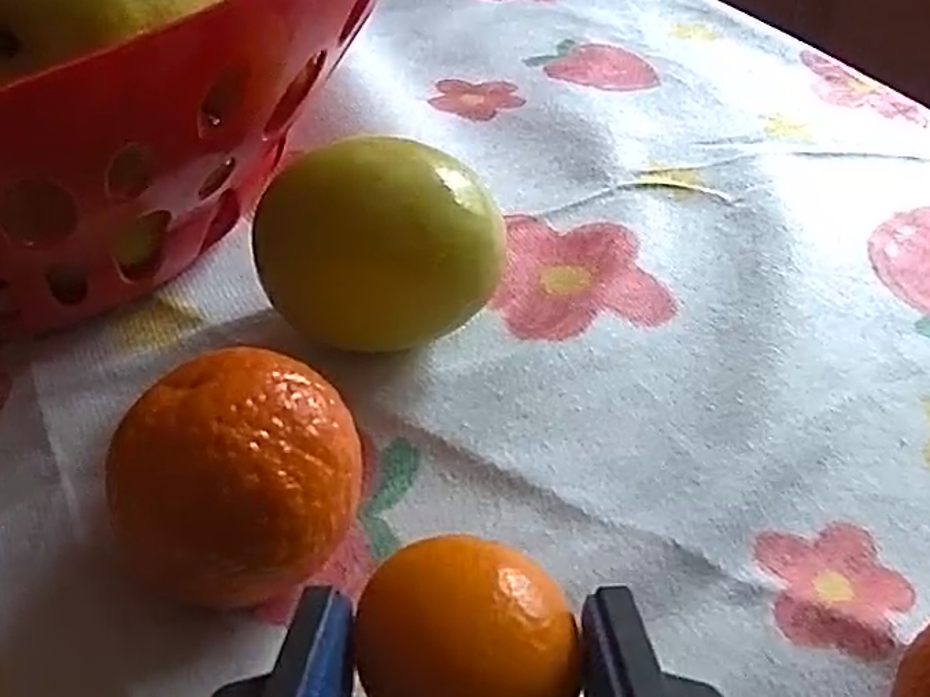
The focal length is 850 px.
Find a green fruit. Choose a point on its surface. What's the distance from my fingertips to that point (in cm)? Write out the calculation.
Where the fingertips would meet: at (473, 616), depth ≈ 13.1 cm
Green fruit: at (380, 244), depth ≈ 17.0 cm
Ahead = object depth − fingertip depth = 17.0 − 13.1 = 3.9 cm
Right of the fingertips ≈ -1.9 cm
Down from the fingertips ≈ -6.6 cm
Straight-line distance = √(ahead² + right² + down²) = √(3.9² + (-1.9)² + (-6.6)²) = 7.9 cm
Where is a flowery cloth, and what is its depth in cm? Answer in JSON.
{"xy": [757, 338], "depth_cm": 20.7}
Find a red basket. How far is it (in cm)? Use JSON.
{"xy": [44, 255], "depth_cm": 15.9}
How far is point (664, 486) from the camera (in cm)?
17.3
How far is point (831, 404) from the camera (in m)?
0.191
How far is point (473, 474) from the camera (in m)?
0.174
